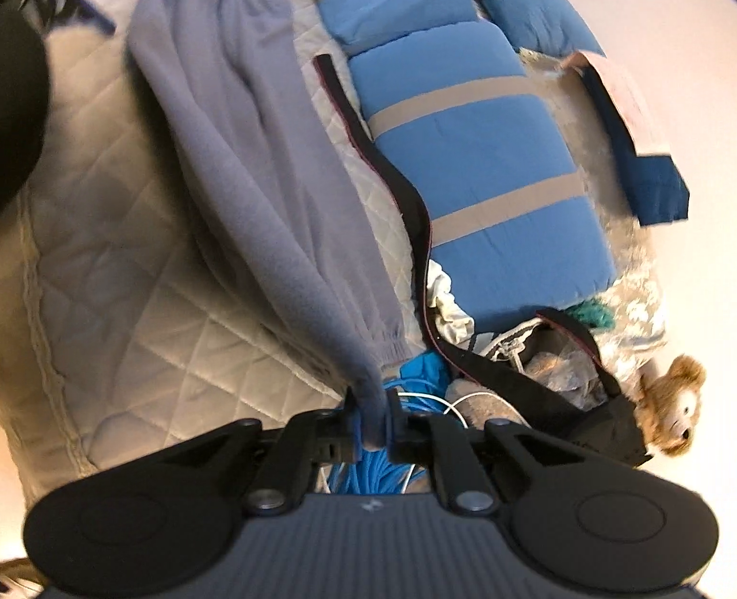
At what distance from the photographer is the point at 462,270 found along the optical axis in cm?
55.8

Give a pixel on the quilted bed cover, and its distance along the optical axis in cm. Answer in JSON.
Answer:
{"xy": [132, 294], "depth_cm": 19.9}

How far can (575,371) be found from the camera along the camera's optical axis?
0.462 m

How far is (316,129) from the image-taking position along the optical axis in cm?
44.2

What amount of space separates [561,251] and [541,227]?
0.171ft

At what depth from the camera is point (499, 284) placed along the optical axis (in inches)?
21.55

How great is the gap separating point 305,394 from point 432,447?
24.0 centimetres

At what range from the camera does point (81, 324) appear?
16.6 cm

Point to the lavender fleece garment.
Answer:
[257,189]

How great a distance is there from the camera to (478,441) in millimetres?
84

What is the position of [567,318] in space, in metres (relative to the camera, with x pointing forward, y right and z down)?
(0.506, 0.318, 0.028)

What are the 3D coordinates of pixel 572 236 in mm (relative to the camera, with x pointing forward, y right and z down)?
(521, 342, -108)

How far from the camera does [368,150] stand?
1.751ft

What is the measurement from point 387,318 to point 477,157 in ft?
1.061

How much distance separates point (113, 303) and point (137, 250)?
0.041 meters

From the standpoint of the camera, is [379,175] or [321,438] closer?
[321,438]

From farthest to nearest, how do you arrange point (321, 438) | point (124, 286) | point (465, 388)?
point (465, 388) > point (124, 286) > point (321, 438)

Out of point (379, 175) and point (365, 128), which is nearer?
point (379, 175)

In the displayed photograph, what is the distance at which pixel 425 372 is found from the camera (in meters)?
0.480
